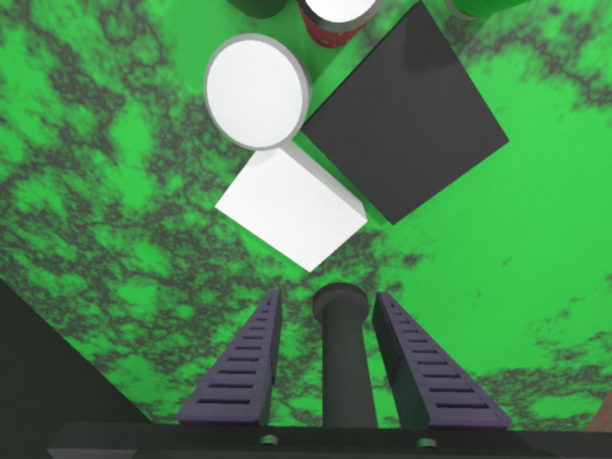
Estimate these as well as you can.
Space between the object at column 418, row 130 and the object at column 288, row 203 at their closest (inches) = 0.4
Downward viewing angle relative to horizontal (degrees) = 59
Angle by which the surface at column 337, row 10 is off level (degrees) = 0
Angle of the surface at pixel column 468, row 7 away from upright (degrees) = 0
